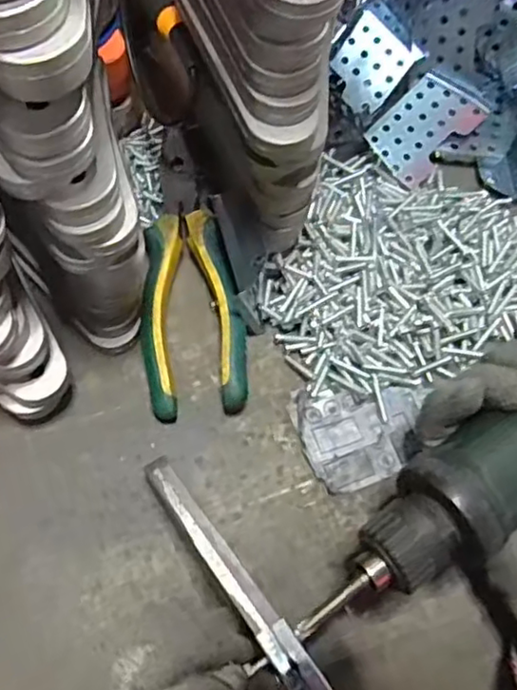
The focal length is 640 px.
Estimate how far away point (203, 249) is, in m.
0.34
